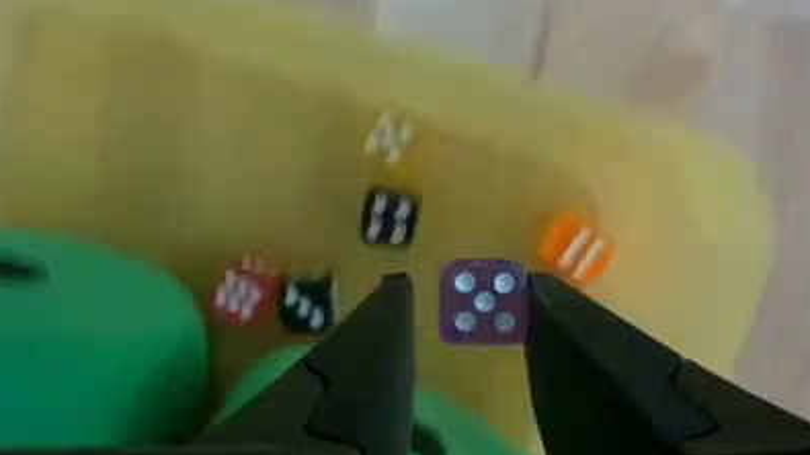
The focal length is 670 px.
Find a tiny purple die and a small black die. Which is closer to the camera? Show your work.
Tiny purple die: at (484, 283), depth ≈ 10.6 cm
Small black die: at (388, 222), depth ≈ 17.8 cm
Comparison: 10.6 < 17.8
Answer: tiny purple die
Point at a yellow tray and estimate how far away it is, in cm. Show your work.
Location: (23, 80)
Endpoints: (205, 306), (286, 7)
Size in the image = sqrt((286 - 205)^2 + (306 - 7)^2) = 310 px
Actual size ≈ 8.4 cm
Depth = focal length * actual size / size in the image = 670 * 8.4 / 310 = 18.2 cm
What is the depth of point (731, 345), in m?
0.183
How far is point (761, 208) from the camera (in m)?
0.180
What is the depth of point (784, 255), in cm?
18.1
